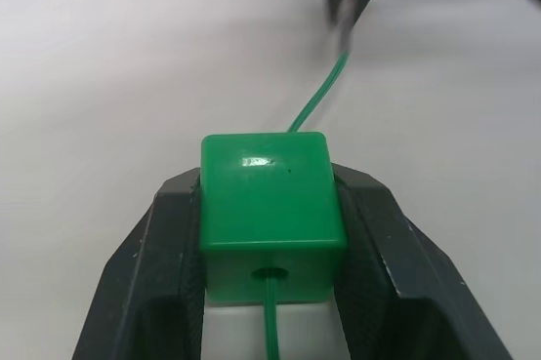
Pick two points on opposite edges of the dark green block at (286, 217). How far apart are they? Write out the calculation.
Actual size ≈ 2.7 cm
Edge pixels: (200, 217), (340, 217)
Size in the image = 340 − 200 = 140 px
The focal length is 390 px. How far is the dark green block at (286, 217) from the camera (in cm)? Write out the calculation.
Distance = focal length × actual size ÷ size in the image = 390 × 2.7 ÷ 140 = 7.5 cm
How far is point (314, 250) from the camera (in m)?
0.071
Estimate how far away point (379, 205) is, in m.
0.071
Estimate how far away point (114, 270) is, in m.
0.063
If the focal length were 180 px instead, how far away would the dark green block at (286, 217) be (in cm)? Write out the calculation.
Distance = focal length × actual size ÷ size in the image = 180 × 2.7 ÷ 140 = 3.5 cm
